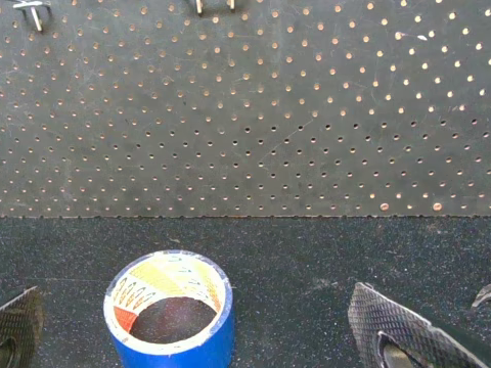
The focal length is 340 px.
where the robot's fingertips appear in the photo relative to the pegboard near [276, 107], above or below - below
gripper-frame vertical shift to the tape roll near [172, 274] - down 4.7 inches
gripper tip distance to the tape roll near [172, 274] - 7.2 inches
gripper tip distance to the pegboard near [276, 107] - 10.3 inches
